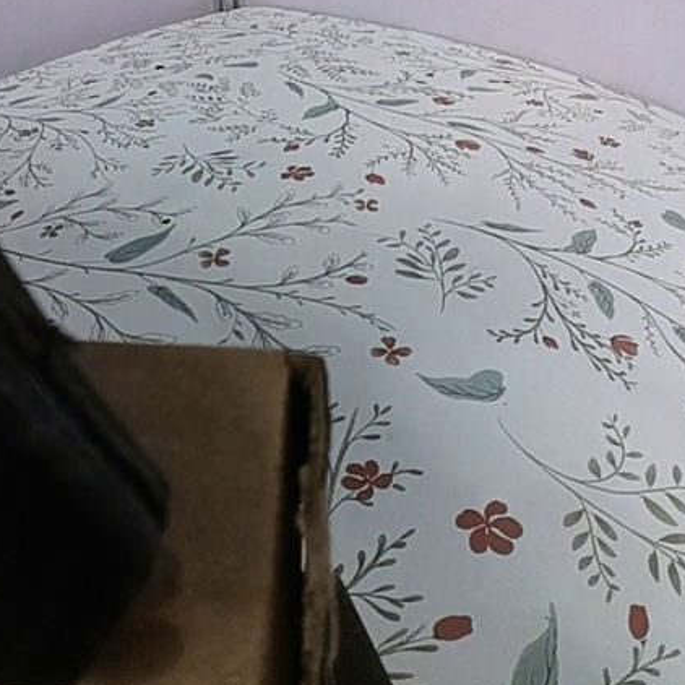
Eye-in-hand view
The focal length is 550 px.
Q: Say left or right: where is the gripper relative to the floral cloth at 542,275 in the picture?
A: left
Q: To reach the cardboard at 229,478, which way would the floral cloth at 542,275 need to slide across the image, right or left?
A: left
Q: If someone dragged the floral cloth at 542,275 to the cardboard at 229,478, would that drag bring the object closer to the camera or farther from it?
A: closer
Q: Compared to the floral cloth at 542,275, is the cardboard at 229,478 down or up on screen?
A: down
